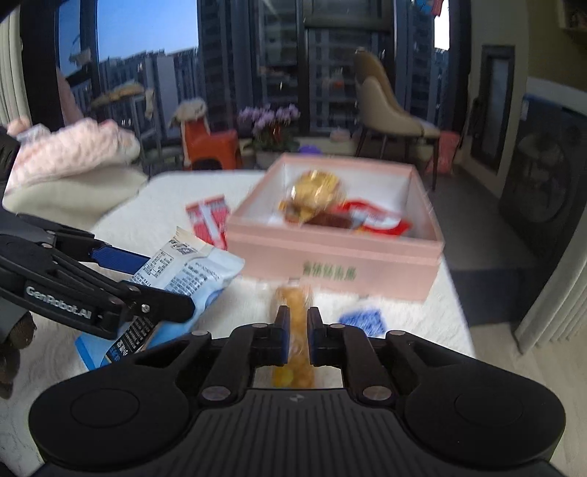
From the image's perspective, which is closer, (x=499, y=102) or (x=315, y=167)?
(x=315, y=167)

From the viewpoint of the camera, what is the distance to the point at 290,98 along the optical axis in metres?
2.158

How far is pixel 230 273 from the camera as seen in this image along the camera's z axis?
18.7 cm

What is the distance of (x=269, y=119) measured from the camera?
172.7 cm

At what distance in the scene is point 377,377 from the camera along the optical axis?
2.45 inches

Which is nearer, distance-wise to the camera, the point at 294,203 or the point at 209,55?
the point at 294,203

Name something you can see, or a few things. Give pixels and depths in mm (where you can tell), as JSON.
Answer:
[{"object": "pink sleeve", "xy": [66, 154]}, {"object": "narrow yellow-orange snack packet", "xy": [295, 299]}, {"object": "small blue packet", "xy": [363, 320], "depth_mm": 234}, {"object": "pink box", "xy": [330, 257], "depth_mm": 240}, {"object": "red packet", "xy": [378, 220], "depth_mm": 312}]

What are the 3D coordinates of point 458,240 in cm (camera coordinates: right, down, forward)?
(84.8, -4.1, 123.4)

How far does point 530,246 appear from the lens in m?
1.146

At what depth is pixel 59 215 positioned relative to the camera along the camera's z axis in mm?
324

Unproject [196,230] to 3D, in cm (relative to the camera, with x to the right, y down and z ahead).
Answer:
(-13.4, -2.5, 35.7)

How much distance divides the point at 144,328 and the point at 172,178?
0.473 meters

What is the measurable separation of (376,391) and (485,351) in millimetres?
980

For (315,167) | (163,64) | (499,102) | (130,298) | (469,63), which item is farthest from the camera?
(163,64)

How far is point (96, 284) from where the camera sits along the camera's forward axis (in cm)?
10.5

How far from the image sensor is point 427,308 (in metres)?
0.244

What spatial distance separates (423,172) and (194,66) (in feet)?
7.467

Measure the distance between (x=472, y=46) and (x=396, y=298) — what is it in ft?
8.347
